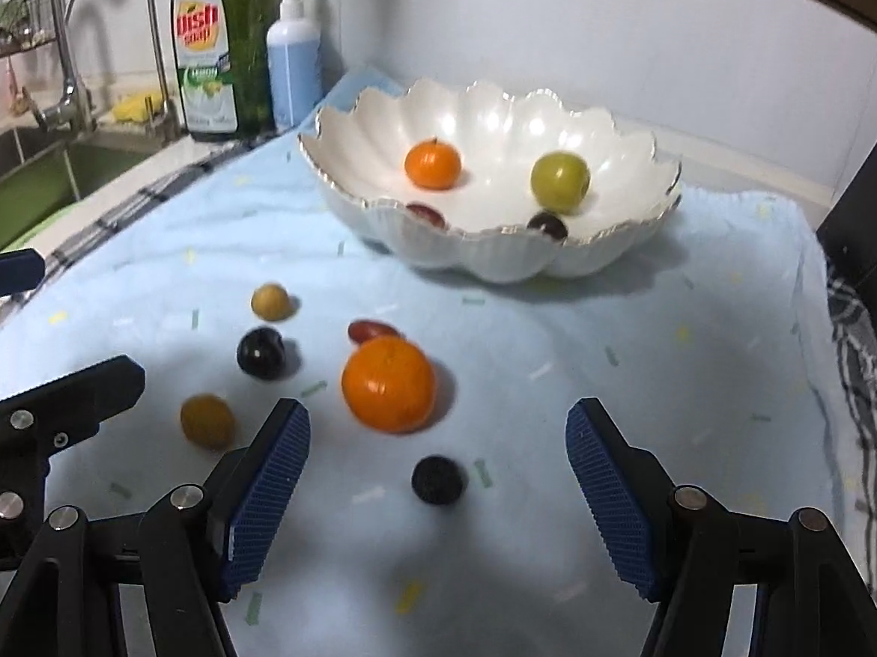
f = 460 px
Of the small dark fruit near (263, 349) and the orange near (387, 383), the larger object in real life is the orange.
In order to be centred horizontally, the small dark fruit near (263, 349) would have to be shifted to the right.
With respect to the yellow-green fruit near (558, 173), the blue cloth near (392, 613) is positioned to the left in the frame.
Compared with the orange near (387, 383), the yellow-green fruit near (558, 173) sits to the right in the photo.
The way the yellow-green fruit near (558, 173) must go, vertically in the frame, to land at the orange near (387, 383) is down.
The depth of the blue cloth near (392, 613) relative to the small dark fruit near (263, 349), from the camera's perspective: closer.
